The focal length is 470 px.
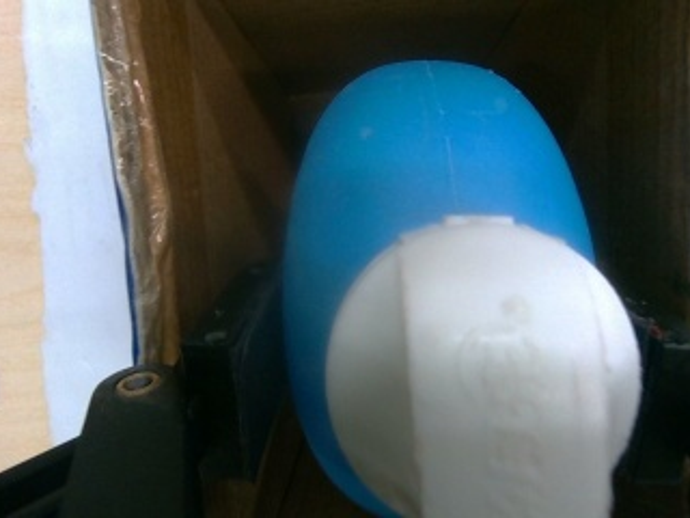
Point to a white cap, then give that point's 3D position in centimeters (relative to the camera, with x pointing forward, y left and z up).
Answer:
[479,365], at (5.0, -1.5, -1.2)

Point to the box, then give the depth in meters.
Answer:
(210, 162), 0.090 meters

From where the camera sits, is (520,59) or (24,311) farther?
(24,311)

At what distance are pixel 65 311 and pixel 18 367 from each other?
0.151ft

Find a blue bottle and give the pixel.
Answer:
(425, 162)

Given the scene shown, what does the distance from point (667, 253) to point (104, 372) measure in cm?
27.4

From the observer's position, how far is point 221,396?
0.227ft

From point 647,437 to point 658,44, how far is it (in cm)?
6.8

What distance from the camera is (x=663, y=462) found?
0.228ft

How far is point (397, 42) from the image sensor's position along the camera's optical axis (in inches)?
6.40

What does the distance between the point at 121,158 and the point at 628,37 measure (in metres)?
0.10

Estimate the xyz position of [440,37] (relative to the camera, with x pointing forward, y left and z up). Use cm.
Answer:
(15.9, -3.3, 7.6)

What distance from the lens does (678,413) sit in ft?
0.22

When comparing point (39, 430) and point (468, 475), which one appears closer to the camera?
point (468, 475)

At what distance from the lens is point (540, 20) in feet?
0.38

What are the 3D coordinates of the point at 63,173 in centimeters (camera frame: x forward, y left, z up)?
(25.7, 14.9, 4.5)

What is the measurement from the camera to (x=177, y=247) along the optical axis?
0.284ft

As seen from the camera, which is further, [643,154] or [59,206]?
[59,206]

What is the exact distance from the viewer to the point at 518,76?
5.57 inches

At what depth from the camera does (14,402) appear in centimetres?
27.5
